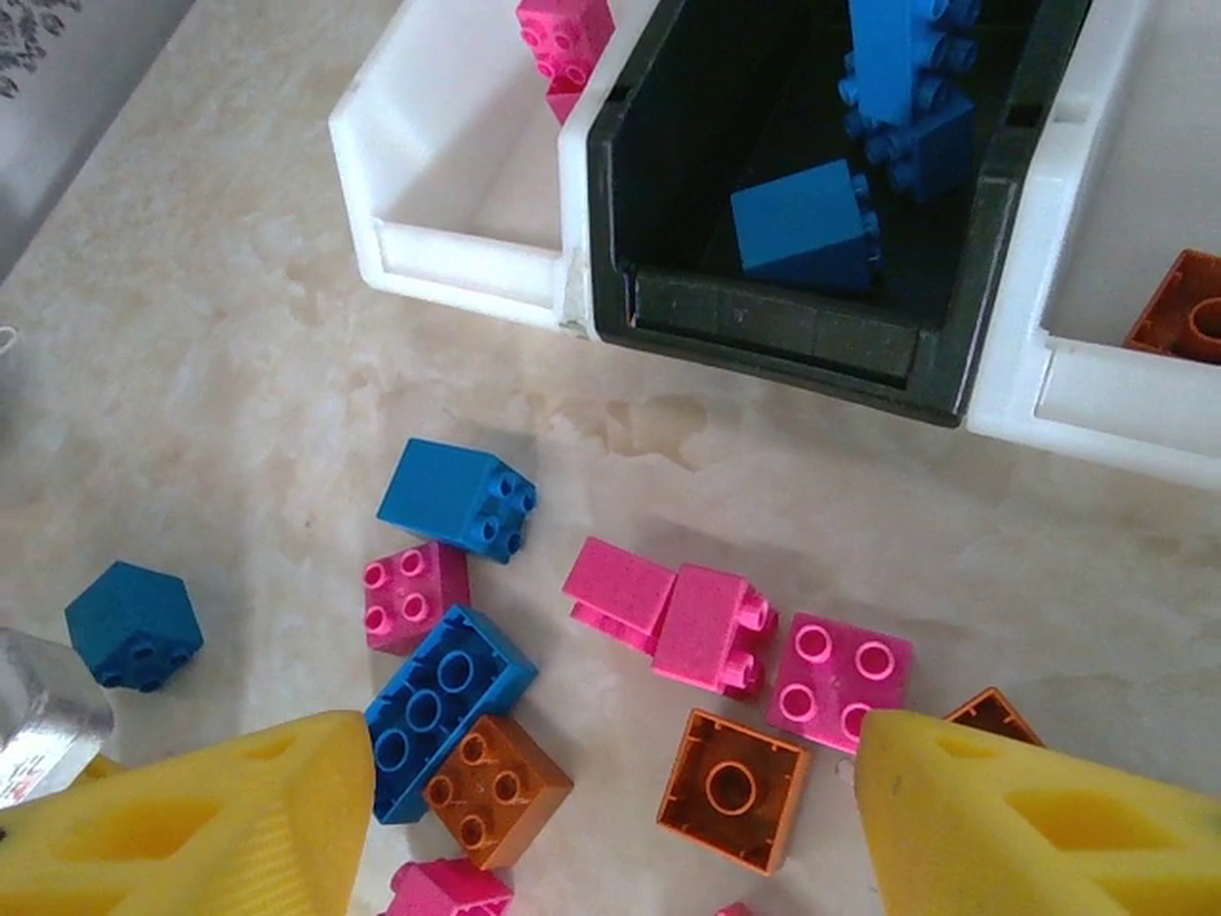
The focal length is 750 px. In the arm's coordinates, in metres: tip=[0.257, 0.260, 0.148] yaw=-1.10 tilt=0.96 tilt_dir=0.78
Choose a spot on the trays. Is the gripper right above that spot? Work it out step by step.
Trays: pixel (764, 315)
Spot straight below the gripper: (796, 786)
Error right in the image: about 0.010 m (measured parallel to the ground, though from here the point appears left of the landing spot)
Error up in the image: about 0.127 m
Image right, in the arm's axes = (cos(yaw), sin(yaw)) = (cos(-1.10), sin(-1.10)) = (0.454, -0.891)
Image up, in the arm's axes = (-sin(yaw), cos(yaw)) = (0.891, 0.454)
Move = error right * image right + error up * image up = 0.010 * (0.454, -0.891) + 0.127 * (0.891, 0.454) = (0.118, 0.049) m
Goal = tip + move = (0.257, 0.260) + (0.118, 0.049) = (0.375, 0.309) m
Distance to move = sqrt(0.118^2 + 0.049^2) = 0.128 m
Lined up (within 0.02 m)? 0.128 >= 0.02, so no
